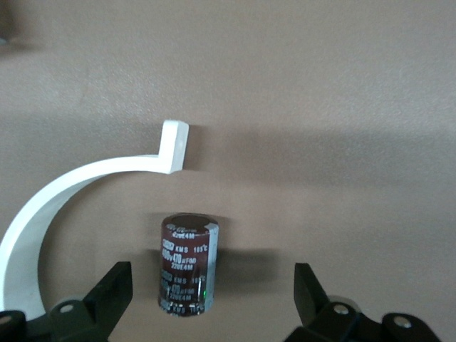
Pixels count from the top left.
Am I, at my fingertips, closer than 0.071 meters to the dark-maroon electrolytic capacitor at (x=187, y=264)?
yes
